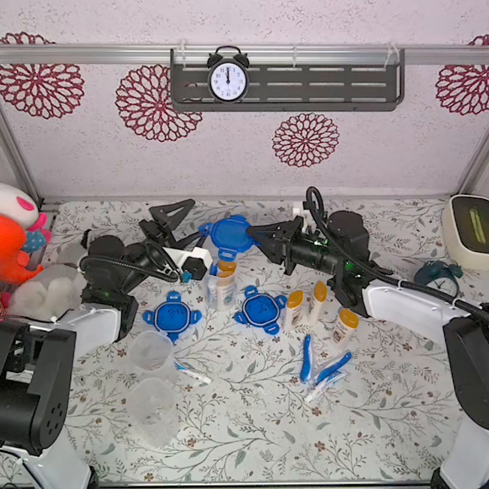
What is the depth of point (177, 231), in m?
0.772
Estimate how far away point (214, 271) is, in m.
0.981
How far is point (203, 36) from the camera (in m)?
0.933
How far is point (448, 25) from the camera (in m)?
0.921
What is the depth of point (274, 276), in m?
1.084
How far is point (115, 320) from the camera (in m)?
0.685
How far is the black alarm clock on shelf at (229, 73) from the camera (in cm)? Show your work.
True size ≈ 12.6 cm
Edges: (229, 44), (229, 102)
Apparent size = 102 - 44 = 58 px
Focal length ≈ 450 px
Depth = focal length × true size / apparent size = 450 × 12.6 / 58 = 97.8 cm
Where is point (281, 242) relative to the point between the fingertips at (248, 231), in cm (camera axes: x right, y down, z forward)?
5.4, 2.1, -8.0
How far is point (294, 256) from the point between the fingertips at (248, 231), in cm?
11.1
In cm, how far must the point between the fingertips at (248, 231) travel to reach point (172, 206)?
15.4
